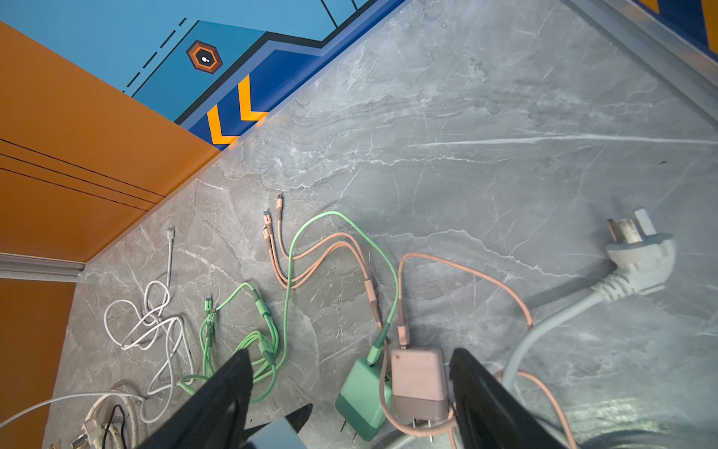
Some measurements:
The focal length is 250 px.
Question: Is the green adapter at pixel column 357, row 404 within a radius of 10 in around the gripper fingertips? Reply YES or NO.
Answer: YES

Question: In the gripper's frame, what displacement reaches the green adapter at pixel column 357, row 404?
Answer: 0.3 in to the right, then 5.9 in down, then 2.6 in forward

